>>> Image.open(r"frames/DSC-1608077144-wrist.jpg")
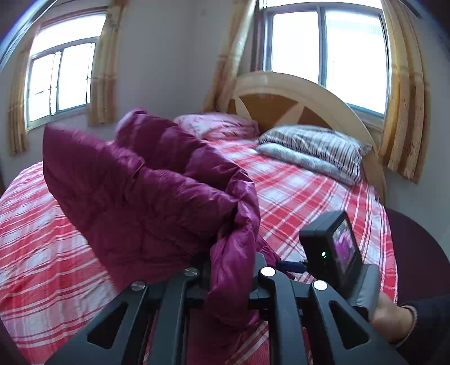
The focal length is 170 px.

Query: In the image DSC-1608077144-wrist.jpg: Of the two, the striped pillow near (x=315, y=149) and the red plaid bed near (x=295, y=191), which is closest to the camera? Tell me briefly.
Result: It's the red plaid bed.
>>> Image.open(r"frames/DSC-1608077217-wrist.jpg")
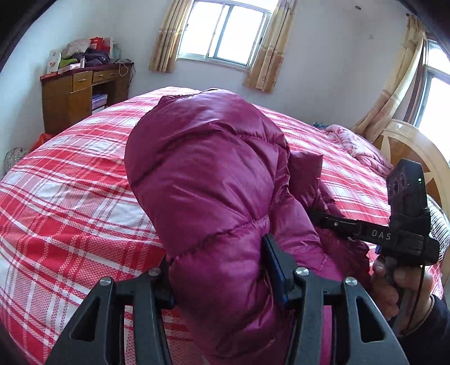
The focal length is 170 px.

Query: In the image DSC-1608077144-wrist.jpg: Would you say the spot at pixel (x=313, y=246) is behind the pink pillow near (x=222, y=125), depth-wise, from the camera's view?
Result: No
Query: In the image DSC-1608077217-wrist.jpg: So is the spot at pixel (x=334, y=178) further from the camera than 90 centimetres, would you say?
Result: No
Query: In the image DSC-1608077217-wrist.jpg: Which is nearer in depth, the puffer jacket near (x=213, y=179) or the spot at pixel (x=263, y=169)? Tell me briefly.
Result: The puffer jacket near (x=213, y=179) is nearer the lens.
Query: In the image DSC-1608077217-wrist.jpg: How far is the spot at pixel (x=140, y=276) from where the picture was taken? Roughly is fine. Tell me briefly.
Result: It's about 7 centimetres away.
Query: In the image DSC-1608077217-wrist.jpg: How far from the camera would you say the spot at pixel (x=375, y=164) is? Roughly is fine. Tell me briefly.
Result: Roughly 91 centimetres.
